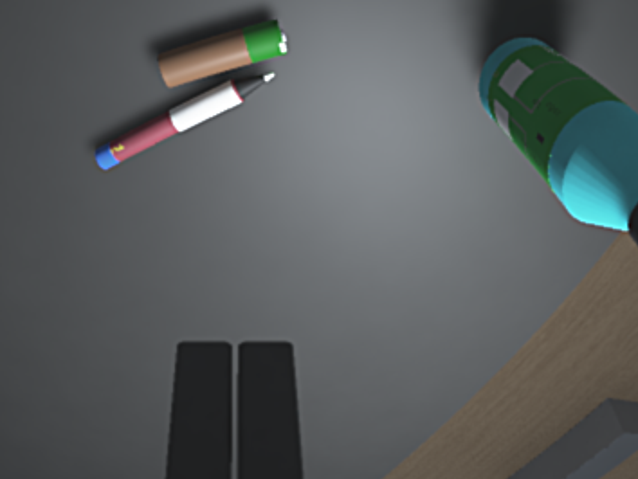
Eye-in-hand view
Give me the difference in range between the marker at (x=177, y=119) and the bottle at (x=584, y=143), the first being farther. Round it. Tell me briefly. That's about 7 centimetres.
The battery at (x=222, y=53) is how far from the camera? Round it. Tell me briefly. I'd estimate 27 centimetres.
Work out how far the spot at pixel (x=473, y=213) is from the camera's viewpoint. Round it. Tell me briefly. 39 centimetres.
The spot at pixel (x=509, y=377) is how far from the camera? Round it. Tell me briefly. The depth is 209 centimetres.
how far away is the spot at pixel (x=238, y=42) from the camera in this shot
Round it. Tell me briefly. Maybe 27 centimetres.
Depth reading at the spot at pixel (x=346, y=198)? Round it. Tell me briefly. 37 centimetres or so.
